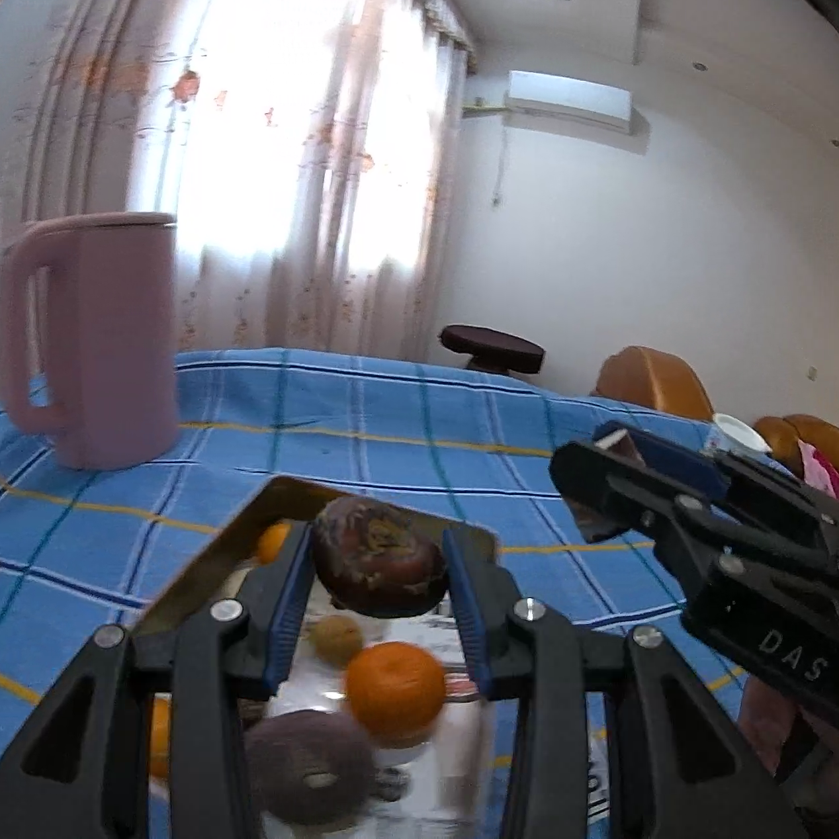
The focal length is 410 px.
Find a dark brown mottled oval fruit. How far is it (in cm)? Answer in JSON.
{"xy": [380, 568], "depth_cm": 10.0}
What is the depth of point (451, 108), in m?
1.869
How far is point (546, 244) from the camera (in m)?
2.206
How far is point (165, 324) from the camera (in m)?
0.311
